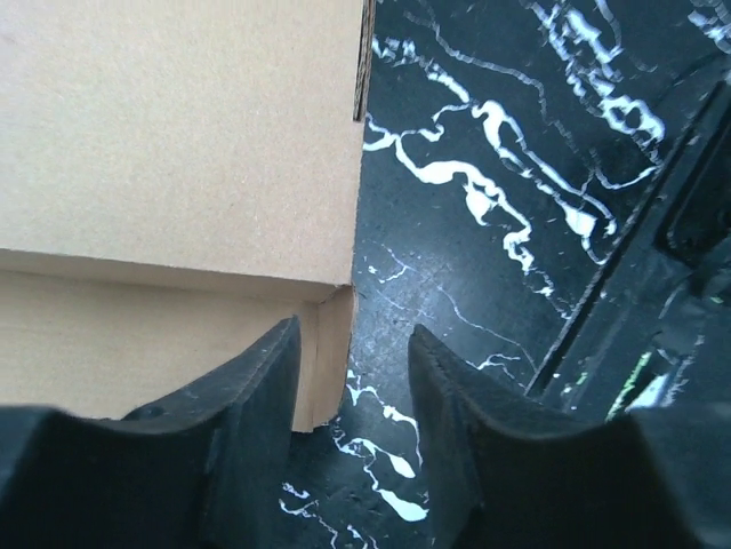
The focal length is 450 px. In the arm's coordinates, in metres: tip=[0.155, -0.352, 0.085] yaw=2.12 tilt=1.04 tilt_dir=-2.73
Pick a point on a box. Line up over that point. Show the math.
Box: pixel (181, 137)
Where the gripper would land: (338, 336)
Gap right in the picture ~ -0.058 m
Gap up in the picture ~ 0.066 m
Picture right, in the arm's axes = (cos(yaw), sin(yaw)) = (cos(2.12), sin(2.12)) = (-0.522, 0.853)
Picture up, in the arm's axes = (-sin(yaw), cos(yaw)) = (-0.853, -0.522)
Move = gap right * picture right + gap up * picture up = -0.058 * (-0.522, 0.853) + 0.066 * (-0.853, -0.522) = (-0.026, -0.084) m
Goal = tip + move = (0.155, -0.352) + (-0.026, -0.084) = (0.129, -0.436) m
Length of the move = sqrt((-0.026)**2 + (-0.084)**2) = 0.088 m
Lined up to begin with (within 0.02 m)? 0.088 >= 0.02, so no
